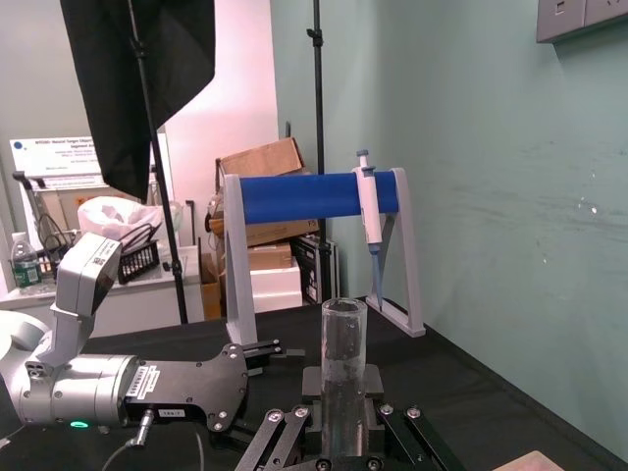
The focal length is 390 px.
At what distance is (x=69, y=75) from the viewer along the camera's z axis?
2.351 meters

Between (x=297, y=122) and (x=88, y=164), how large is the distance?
1.396 metres

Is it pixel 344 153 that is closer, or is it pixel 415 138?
pixel 415 138

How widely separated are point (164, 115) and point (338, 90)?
784 millimetres

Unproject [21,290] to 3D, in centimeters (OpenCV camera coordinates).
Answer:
(-85.1, 14.1, 109.7)

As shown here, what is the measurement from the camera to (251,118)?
258.6cm

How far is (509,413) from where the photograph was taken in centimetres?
45.2

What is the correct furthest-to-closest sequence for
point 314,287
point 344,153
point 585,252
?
point 314,287 > point 344,153 > point 585,252

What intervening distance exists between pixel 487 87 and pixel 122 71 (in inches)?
35.56

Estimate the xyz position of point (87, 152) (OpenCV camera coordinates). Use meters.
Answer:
(-1.475, -0.572, 2.458)

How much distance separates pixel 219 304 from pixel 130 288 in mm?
1019

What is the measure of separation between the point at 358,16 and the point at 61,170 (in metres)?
2.086

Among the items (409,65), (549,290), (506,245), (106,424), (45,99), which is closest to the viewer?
(106,424)

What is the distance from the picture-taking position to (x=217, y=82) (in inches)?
97.48

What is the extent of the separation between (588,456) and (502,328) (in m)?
0.529

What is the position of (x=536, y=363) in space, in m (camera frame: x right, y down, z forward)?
(0.464, 0.259, 0.813)

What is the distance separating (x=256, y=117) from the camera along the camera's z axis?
8.509 ft

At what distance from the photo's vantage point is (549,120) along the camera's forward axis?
718 millimetres

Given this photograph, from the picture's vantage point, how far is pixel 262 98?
2582 mm

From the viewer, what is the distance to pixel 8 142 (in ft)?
7.584

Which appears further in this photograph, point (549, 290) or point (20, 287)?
point (20, 287)

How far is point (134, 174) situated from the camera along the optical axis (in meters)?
1.098

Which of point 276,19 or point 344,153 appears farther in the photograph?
point 276,19
